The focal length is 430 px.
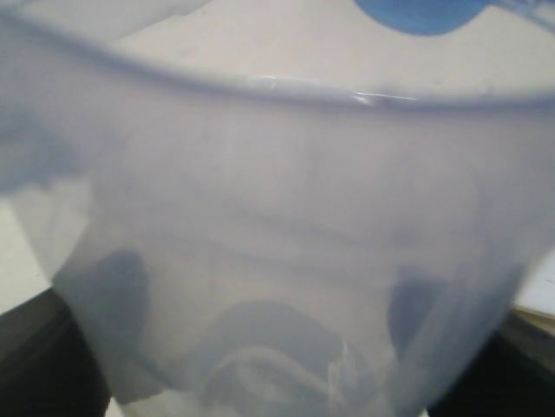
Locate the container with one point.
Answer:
[277, 199]

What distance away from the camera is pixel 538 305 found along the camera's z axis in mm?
207

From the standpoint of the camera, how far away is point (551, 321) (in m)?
0.202

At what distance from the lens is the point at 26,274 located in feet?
0.724

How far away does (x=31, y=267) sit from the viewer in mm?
225
